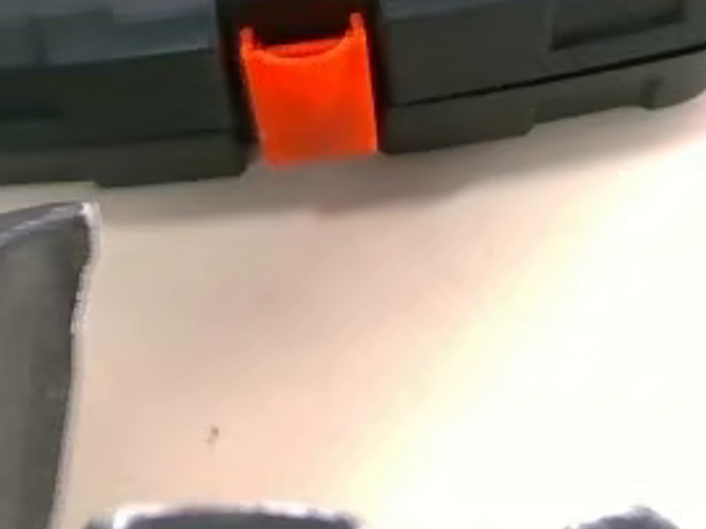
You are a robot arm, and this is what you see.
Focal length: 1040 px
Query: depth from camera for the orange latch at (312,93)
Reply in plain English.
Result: From the viewpoint of this photo, the orange latch at (312,93) is 8.5 inches away.
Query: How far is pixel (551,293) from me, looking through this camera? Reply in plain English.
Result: The estimated depth of pixel (551,293) from the camera is 9.2 inches.
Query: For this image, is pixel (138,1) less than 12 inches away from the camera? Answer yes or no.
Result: yes
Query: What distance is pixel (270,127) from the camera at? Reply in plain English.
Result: The depth at pixel (270,127) is 8.8 inches.
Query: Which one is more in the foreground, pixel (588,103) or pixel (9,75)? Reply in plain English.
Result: Of pixel (588,103) and pixel (9,75), nearest the camera position is pixel (9,75).
